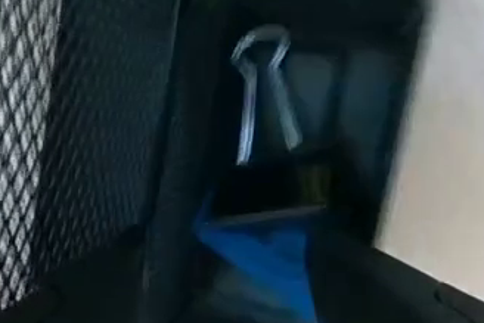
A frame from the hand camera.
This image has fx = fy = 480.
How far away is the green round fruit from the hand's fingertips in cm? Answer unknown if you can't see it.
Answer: unknown
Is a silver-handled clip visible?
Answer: Yes
